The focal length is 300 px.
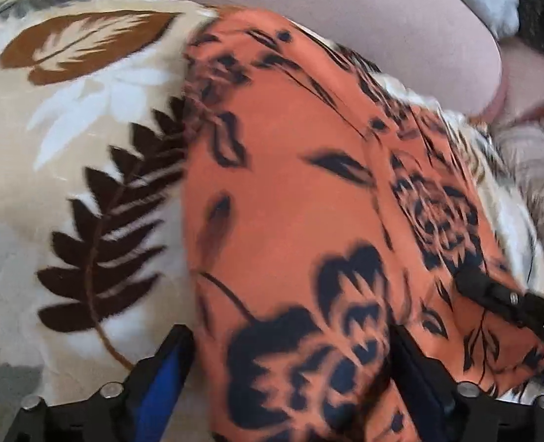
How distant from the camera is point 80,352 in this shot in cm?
10.3

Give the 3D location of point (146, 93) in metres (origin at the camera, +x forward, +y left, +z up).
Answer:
(0.186, 0.088, 0.090)

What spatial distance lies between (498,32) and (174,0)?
0.709 meters

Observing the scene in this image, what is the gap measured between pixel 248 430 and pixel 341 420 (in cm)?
2.8

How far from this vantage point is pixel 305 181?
0.341ft

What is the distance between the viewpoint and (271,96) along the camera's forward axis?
0.127 m

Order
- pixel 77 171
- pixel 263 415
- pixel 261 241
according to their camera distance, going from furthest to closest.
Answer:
pixel 77 171 → pixel 261 241 → pixel 263 415

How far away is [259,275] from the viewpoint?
3.55 inches

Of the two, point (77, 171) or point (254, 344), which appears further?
point (77, 171)

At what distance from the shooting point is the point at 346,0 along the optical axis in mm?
328

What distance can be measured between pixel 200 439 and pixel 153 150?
0.157 m

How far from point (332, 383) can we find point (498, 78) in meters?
0.698

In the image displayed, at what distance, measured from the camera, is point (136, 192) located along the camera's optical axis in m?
0.153

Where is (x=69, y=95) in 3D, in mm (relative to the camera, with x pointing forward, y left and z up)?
(157, 135, 87)

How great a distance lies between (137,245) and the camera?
0.140 m

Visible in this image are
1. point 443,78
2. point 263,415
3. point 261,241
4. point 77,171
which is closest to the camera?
point 263,415

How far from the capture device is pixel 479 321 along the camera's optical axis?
135 millimetres

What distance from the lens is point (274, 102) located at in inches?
4.92

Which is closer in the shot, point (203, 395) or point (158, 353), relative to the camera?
point (158, 353)

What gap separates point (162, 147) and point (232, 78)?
0.063 meters

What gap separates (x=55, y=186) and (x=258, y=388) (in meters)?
0.141

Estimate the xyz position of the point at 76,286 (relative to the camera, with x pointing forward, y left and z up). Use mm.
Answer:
(116, 91, -28)

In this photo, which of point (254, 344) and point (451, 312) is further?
point (451, 312)
